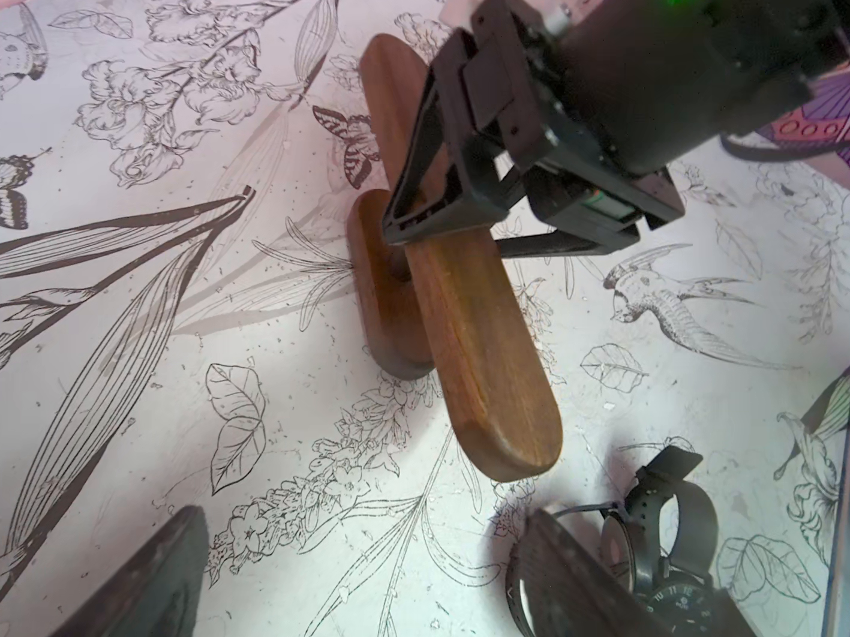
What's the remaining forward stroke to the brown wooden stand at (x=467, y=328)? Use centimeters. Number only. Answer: 7.6
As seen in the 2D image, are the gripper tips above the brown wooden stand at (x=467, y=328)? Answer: Nope
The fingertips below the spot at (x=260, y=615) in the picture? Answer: Nope
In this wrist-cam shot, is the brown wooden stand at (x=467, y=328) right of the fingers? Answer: Yep
